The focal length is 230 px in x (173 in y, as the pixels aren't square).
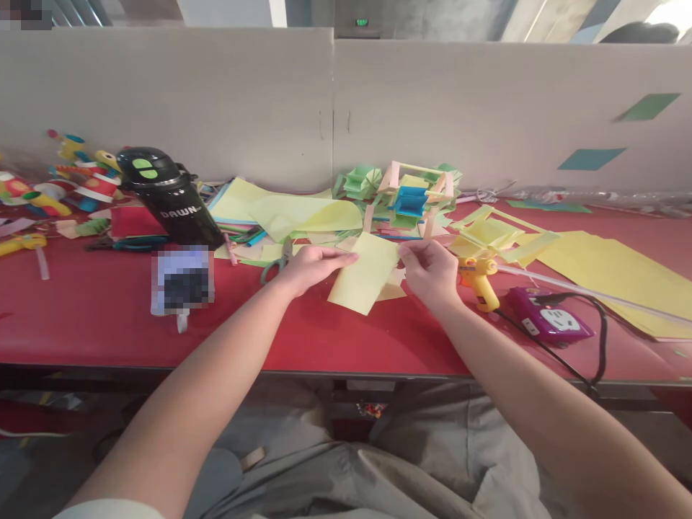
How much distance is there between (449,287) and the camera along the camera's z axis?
0.957 ft

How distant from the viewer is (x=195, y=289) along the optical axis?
32.8cm

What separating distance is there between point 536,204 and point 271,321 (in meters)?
0.85

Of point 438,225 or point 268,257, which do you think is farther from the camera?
point 438,225

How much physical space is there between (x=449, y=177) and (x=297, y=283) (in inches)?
18.36

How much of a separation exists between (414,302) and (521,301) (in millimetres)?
158

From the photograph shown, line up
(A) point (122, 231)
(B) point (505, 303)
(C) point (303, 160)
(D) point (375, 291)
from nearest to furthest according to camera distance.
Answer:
(D) point (375, 291) < (B) point (505, 303) < (A) point (122, 231) < (C) point (303, 160)

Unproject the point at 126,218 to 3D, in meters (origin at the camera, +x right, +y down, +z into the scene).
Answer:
(-0.451, -0.112, 0.439)

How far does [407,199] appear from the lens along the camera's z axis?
42.9 centimetres

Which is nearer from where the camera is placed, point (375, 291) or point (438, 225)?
point (375, 291)

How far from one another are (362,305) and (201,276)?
0.840 ft

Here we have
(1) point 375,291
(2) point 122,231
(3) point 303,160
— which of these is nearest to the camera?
(1) point 375,291

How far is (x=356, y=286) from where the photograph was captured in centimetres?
31.4

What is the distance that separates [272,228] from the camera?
0.50 m

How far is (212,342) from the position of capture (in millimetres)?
236

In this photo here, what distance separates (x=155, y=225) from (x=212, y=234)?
12.9 centimetres

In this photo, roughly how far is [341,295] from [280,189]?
522mm

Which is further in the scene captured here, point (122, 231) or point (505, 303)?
point (122, 231)

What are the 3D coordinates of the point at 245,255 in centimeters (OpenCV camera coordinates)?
(-20.0, -1.0, 44.0)

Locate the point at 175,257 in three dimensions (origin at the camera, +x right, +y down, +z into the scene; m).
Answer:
(-0.286, -0.003, 0.366)

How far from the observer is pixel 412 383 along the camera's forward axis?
451 millimetres

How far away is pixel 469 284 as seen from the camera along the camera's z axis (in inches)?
14.27

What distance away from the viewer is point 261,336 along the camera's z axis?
0.855ft
